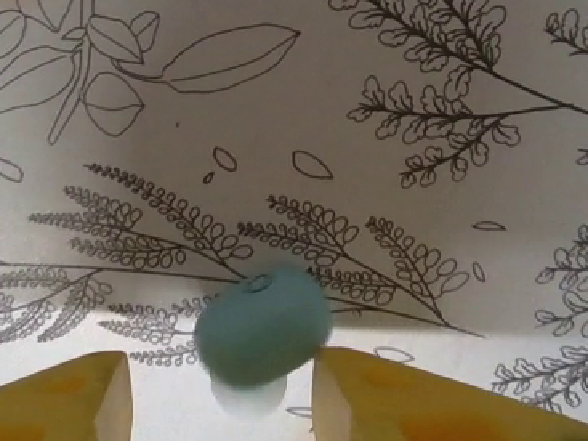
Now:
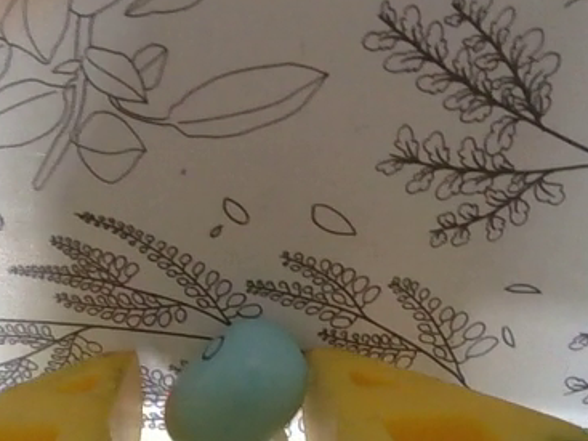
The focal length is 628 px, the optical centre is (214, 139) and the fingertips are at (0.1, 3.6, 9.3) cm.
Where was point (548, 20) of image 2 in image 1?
out of view
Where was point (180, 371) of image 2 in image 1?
[182, 310]
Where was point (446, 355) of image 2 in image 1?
[422, 290]
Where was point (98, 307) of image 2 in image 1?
[107, 250]
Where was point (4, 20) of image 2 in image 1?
out of view
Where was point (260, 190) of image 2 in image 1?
[245, 139]
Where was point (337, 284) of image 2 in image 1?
[319, 225]
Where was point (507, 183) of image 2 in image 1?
[466, 127]
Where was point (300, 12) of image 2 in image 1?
out of view
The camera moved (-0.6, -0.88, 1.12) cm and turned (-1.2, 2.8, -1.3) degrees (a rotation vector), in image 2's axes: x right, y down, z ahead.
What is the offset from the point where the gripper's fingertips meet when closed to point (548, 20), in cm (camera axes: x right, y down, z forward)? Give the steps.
Match in image 1: out of view, so can't triangulate
Estimated depth: about 7.6 cm
Right of the camera = (x - centre x) * depth / focal length = (548 - 214) * 7.6 / 628 = 4.0 cm
Down from the camera = (y - centre y) * depth / focal length = (20 - 139) * 7.6 / 628 = -1.4 cm
From the fingertips = (right, down, depth) - fingertips = (4.0, -1.4, 7.6) - (0.1, 3.6, 9.3) = (3.9, -5.0, -1.7) cm
If I closed now, would that point be between the fingertips? no
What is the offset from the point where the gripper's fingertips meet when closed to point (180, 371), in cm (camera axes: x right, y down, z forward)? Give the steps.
Match in image 1: (182, 310)
Lens distortion: small
Without the rotation = (182, 310) rotated by (1.2, -2.8, 1.3) degrees = (148, 295)
Disparity in y = 295 - 371 = -76 px
Pixels from centre = 295 - 139 = 156 px
Depth = (focal length * move down - pixels from centre * move ahead) / disparity = (628 * (-0.88) - 156 * 1.12) / (-76) = (-552.64 - 174.72) / (-76) = -727.36 / (-76) = 9.6 cm
Right of the camera = (x - centre x) * depth / focal length = (180 - 214) * 9.6 / 628 = -0.5 cm
Down from the camera = (y - centre y) * depth / focal length = (371 - 139) * 9.6 / 628 = 3.5 cm
From the fingertips = (right, down, depth) - fingertips = (-0.5, 3.5, 9.6) - (0.1, 3.6, 9.3) = (-0.6, -0.1, 0.3) cm
If I closed now, would that point be between the fingertips? yes
